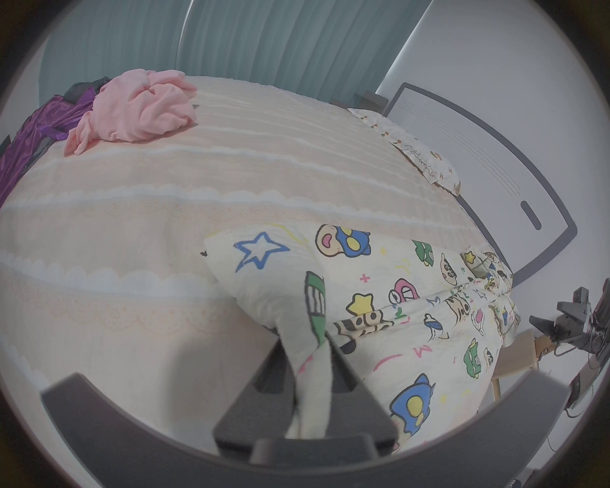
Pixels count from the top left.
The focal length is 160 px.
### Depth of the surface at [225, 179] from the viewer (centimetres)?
13.7 cm from the camera.

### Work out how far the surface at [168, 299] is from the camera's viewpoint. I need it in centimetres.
Somewhere near 7.1 cm.

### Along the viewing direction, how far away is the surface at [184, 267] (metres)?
It's about 0.084 m away.

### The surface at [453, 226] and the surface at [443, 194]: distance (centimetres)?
About 31.0 cm apart.

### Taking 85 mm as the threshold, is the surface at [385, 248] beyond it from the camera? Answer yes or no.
yes

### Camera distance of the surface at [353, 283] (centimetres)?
The depth is 10.9 cm.

